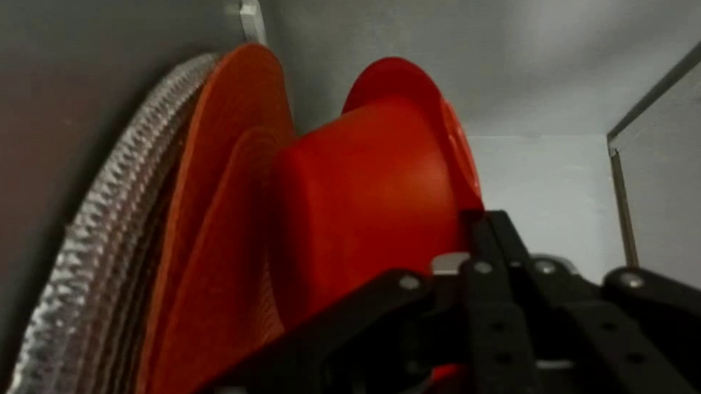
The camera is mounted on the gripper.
| camera depth of the spot at <422, 225> | 17.2 centimeters |
| Euclidean the spot at <81, 318>–the spot at <470, 282> | 8.0 centimeters |
| distance from camera to the spot at <652, 200> | 53.8 centimeters |
| range the spot at <652, 200> to the spot at <422, 225> | 47.1 centimeters |
